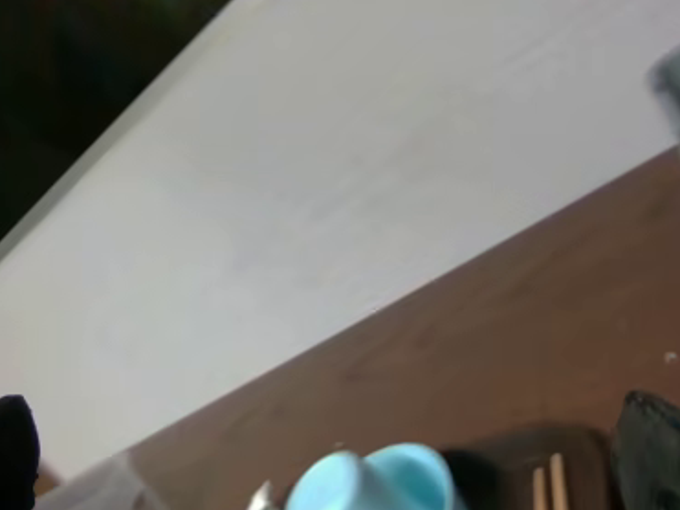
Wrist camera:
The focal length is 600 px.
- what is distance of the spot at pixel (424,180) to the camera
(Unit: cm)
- About 62.1 cm.
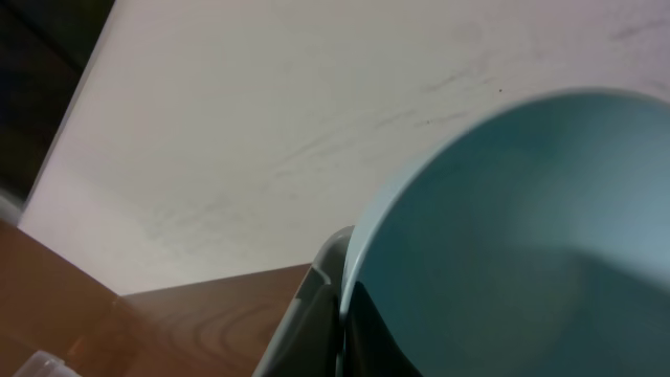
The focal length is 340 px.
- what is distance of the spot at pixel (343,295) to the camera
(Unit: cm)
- About 8.3 cm.
